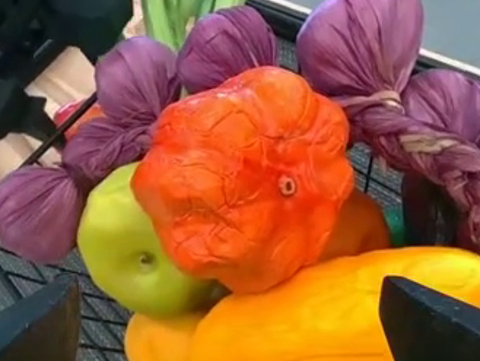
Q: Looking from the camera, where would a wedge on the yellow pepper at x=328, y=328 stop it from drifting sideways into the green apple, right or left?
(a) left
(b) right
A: (a)
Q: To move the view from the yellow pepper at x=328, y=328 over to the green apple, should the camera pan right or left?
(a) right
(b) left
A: (b)
